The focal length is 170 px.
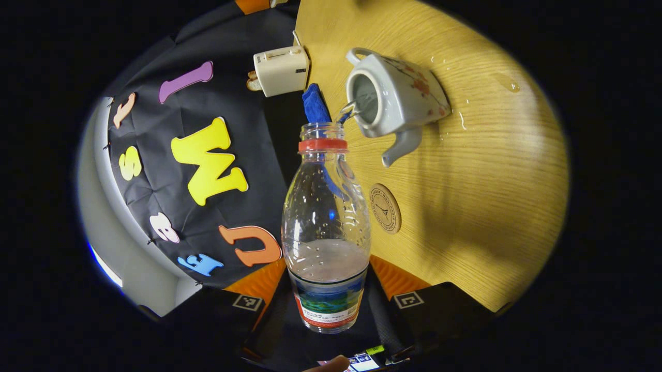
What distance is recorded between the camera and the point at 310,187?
8.7 cm

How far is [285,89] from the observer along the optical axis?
1.395ft

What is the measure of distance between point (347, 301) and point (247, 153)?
60.4 centimetres

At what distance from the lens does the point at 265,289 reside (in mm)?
76

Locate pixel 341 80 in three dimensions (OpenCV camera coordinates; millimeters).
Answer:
(23, -265, 281)

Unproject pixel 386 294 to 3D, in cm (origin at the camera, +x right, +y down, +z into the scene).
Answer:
(3.1, 6.7, 6.9)

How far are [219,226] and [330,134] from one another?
780 millimetres

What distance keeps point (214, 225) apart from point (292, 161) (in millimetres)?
509

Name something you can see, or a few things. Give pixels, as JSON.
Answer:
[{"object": "clear water bottle", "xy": [326, 206]}, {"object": "white teapot", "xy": [395, 98]}, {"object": "round wooden coaster", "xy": [385, 208]}]

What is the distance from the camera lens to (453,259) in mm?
134

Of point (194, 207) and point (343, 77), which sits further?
point (194, 207)

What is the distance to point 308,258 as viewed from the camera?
0.083 metres

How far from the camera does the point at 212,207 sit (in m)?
0.581

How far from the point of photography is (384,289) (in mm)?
75

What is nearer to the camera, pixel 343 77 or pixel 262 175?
pixel 343 77

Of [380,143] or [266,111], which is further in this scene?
[266,111]

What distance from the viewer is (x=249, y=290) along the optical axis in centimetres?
7.1

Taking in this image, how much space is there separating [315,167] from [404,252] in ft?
0.814
